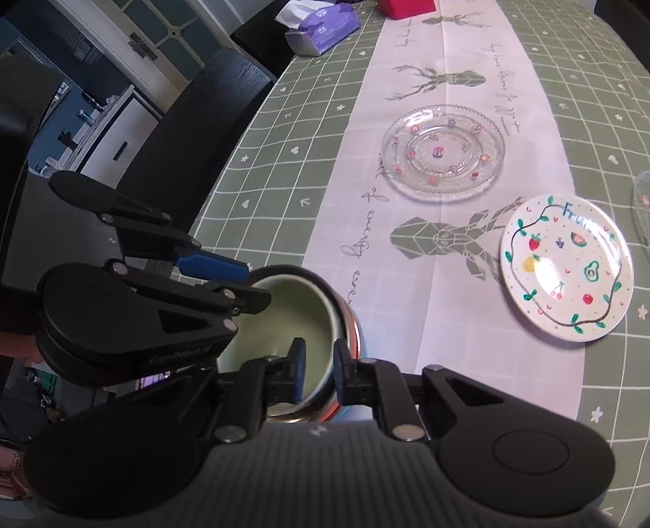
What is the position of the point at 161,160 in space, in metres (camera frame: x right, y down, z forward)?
(-0.270, -0.192, 0.445)

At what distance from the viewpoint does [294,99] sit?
1.647ft

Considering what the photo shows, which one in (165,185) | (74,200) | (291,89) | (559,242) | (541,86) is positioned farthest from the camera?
(291,89)

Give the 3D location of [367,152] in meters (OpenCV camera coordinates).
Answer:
(0.062, -0.157, 0.372)

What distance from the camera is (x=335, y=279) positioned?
1.039 ft

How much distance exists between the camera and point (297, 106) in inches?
19.11

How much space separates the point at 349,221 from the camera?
339 mm

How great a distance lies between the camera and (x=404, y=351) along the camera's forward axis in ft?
0.847

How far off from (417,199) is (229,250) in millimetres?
248

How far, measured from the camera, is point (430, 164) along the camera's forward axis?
32.4 centimetres

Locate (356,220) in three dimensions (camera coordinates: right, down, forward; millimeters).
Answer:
(40, -59, 336)

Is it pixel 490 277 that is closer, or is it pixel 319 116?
pixel 490 277

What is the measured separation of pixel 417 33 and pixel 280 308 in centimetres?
62.9

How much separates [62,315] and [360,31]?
779mm

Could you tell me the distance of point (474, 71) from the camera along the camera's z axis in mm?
360

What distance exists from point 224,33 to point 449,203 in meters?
1.349

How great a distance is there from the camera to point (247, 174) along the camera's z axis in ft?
1.501

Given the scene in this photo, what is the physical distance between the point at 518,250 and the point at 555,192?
0.309ft

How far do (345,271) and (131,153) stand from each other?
186.0cm

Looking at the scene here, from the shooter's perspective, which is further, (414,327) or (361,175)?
(361,175)

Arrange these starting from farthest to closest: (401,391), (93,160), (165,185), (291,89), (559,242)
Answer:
1. (93,160)
2. (291,89)
3. (165,185)
4. (559,242)
5. (401,391)

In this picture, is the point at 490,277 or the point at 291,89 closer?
the point at 490,277

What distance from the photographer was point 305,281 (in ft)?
0.607
